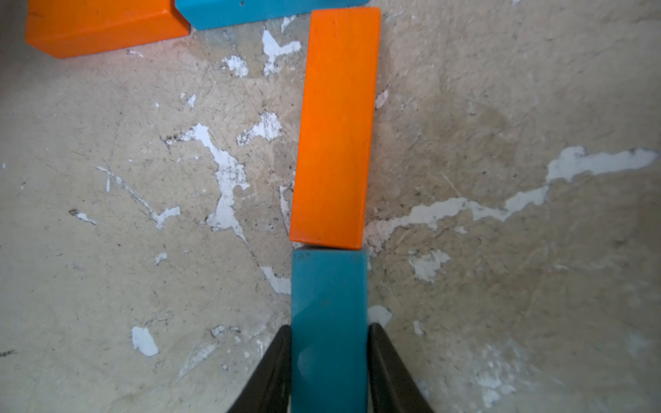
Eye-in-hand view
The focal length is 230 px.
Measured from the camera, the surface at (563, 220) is 9cm away.
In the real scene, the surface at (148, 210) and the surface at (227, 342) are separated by 8cm, point to point.
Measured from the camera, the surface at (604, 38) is 9cm away.
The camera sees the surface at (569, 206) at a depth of 9cm.
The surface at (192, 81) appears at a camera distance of 12cm.
